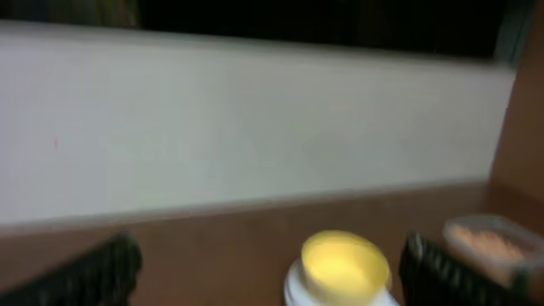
Prompt: Depth estimate for the point at [241, 193], please. Give it in millimeters. No need to be exact. Answer in a sentence.
Response: I'd estimate 693 mm.

Prompt: Check whether the point at [391, 147] lies at a greater depth than the point at [44, 212]. (yes/no)
Response: Yes.

Prompt: Which of these is closer to the viewer: the point at [224, 147] or the point at [151, 69]? Tell me briefly.
Response: The point at [151, 69], it seems.

Prompt: Determine whether the point at [437, 165] is located at a distance greater than 500 mm from the camera. (yes/no)
Response: Yes.

Prompt: What's the camera depth reading for the point at [392, 18] in millimeters? No need to be exact. Tell me briefly.
Response: 726 mm, roughly.

Prompt: How far apart, point to point, are the point at [151, 69] and the point at [437, 165] in millimeters? No need to be exact. Tell me briefly.
Response: Around 855 mm.

